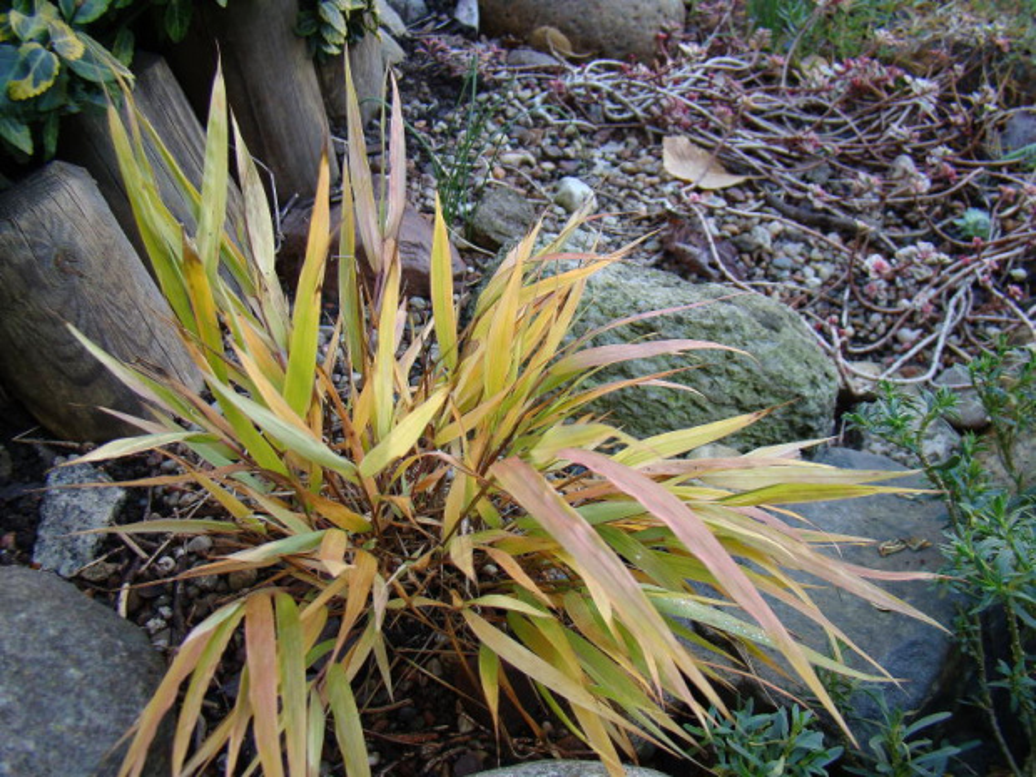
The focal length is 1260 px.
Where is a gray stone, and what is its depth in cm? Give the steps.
Position in the image: (871, 622)
Opposite edges: (868, 455), (898, 705)
Size in pixels = √((898 − 868)² + (705 − 455)²) = 252 px
True size ≈ 17.6 cm
Depth = focal length × true size / size in pixels = 1260 × 17.6 / 252 = 88.0 cm
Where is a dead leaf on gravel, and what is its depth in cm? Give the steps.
Position in the image: (695, 164)
Opposite edges: (662, 146), (736, 184)
Size in pixels = √((736 − 662)² + (184 − 146)²) = 83 px
True size ≈ 9.1 cm
Depth = focal length × true size / size in pixels = 1260 × 9.1 / 83 = 138.1 cm
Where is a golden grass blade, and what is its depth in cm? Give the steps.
Position in the image: (710, 558)
Opposite edges: (573, 448), (848, 732)
Size in pixels = √((848 − 573)² + (732 − 448)²) = 395 px
True size ≈ 20.5 cm
Depth = focal length × true size / size in pixels = 1260 × 20.5 / 395 = 65.4 cm
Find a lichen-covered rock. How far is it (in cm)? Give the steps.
Position in the image: (721, 371)
Opposite edges: (584, 308), (834, 405)
Size in pixels = √((834 − 584)² + (405 − 308)²) = 268 px
True size ≈ 22.3 cm
Depth = focal length × true size / size in pixels = 1260 × 22.3 / 268 = 104.8 cm
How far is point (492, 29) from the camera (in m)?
1.543
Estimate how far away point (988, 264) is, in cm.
128.5
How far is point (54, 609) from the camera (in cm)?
78.1
